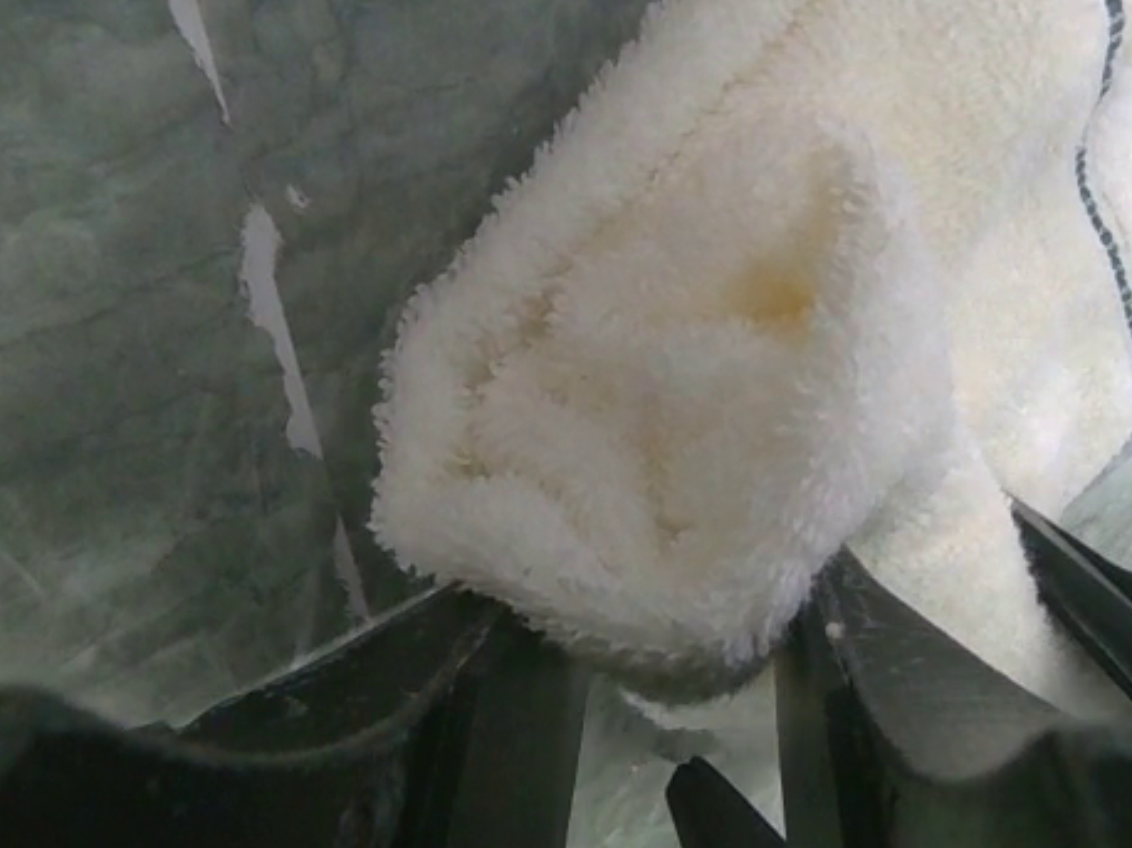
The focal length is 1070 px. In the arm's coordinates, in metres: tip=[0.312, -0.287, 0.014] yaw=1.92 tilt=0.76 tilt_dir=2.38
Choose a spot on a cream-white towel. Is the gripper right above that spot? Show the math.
Cream-white towel: pixel (841, 250)
Spot straight below the gripper: (627, 464)
Offset right in the image ≈ 0.008 m
Offset up in the image ≈ 0.044 m
Image right, in the arm's axes = (cos(yaw), sin(yaw)) = (cos(1.92), sin(1.92)) = (-0.342, 0.940)
Image up, in the arm's axes = (-sin(yaw), cos(yaw)) = (-0.940, -0.342)
Move = offset right × image right + offset up × image up = 0.008 × (-0.342, 0.940) + 0.044 × (-0.940, -0.342) = (-0.044, -0.008) m
Target = tip + move = (0.312, -0.287) + (-0.044, -0.008) = (0.268, -0.295) m
Length of the move = √((-0.044)² + (-0.008)²) = 0.045 m
Lined up (within 0.02 m)? 0.045 ≥ 0.02, so no
